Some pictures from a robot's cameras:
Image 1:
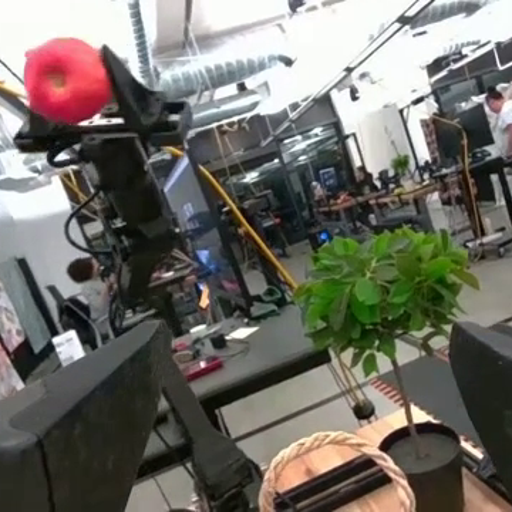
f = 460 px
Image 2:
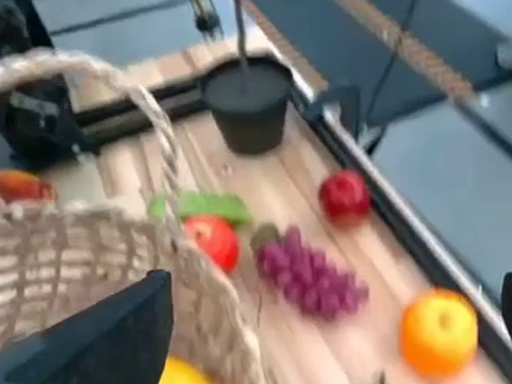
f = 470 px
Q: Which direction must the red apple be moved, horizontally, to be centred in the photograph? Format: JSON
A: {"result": "left"}
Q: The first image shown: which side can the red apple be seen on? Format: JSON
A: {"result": "left"}
